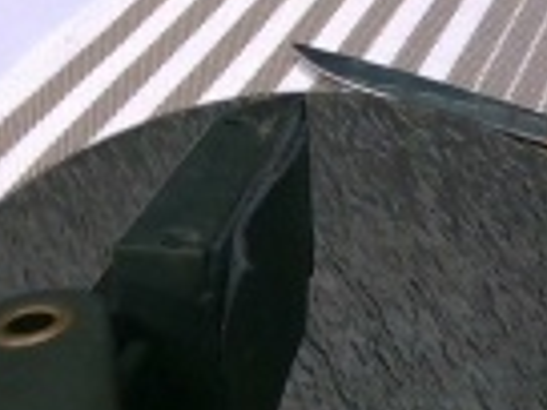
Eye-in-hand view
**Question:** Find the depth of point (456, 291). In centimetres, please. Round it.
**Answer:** roughly 25 centimetres

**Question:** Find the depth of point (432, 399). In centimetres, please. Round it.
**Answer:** roughly 23 centimetres

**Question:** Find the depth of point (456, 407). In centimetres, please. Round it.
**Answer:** roughly 23 centimetres

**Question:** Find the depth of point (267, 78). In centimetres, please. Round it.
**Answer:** roughly 33 centimetres

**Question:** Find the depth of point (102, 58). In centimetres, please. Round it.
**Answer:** roughly 35 centimetres

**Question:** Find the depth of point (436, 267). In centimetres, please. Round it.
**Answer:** roughly 26 centimetres

